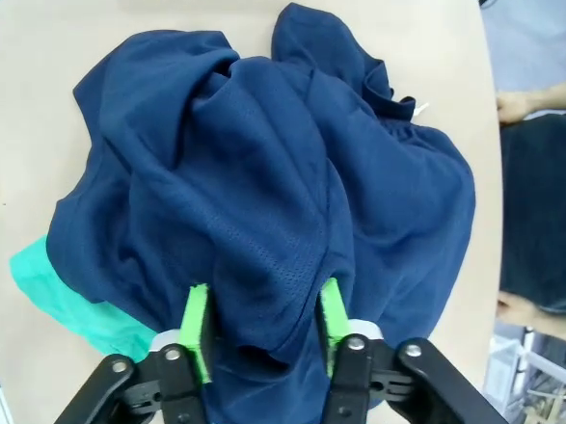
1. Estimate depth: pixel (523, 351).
roughly 57.2 inches
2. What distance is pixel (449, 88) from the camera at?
roughly 13.6 inches
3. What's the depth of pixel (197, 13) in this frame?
roughly 11.6 inches
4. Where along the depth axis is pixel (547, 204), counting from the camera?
roughly 16.8 inches
